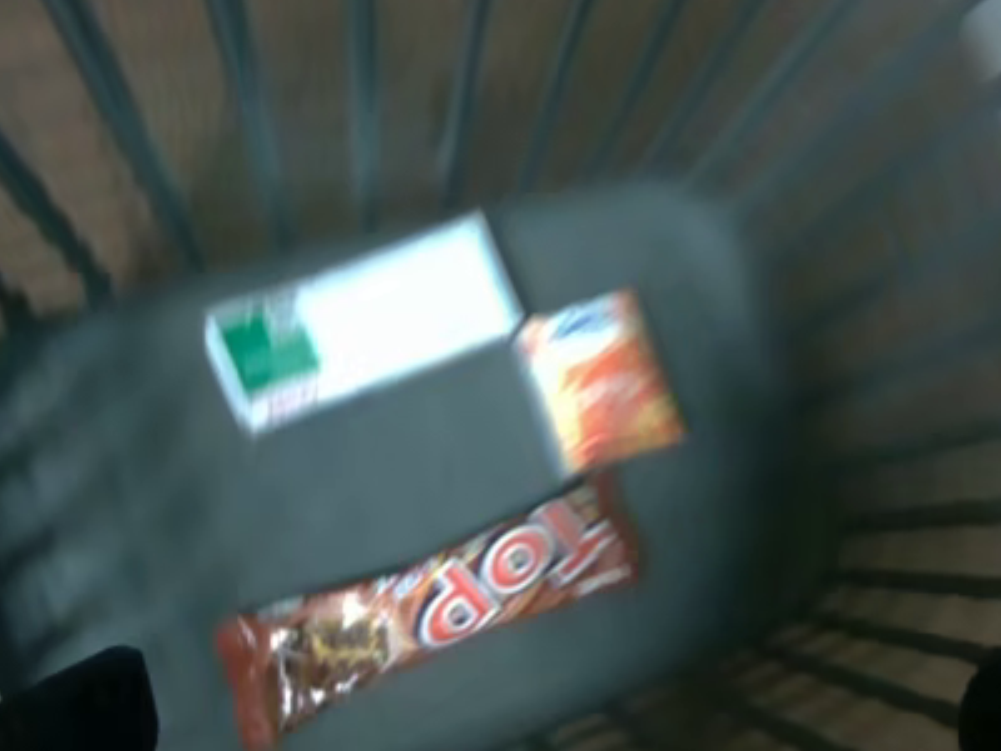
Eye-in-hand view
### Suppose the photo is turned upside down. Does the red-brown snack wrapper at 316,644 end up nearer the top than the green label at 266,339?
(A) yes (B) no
A

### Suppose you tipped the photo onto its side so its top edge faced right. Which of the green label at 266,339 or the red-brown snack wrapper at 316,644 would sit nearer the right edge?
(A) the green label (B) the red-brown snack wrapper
A

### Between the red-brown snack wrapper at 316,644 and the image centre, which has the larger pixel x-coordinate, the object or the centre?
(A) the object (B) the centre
B

